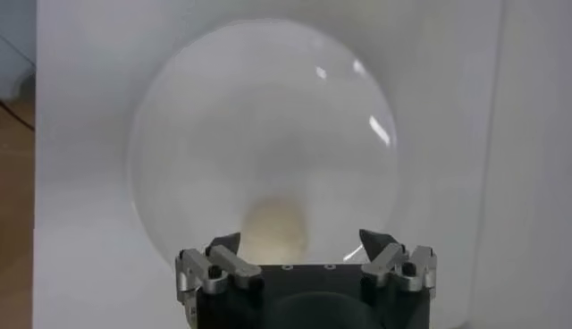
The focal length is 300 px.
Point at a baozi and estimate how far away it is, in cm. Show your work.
Position in the image: (276, 230)
Opposite edges: (240, 231), (307, 231)
Size in the image = 307 - 240 = 67 px
Real size ~ 8.2 cm
Depth = focal length * real size / size in the image = 300 * 8.2 / 67 = 36.7 cm
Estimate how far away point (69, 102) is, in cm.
27.7
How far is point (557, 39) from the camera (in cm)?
42.9
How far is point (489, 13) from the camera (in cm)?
44.1
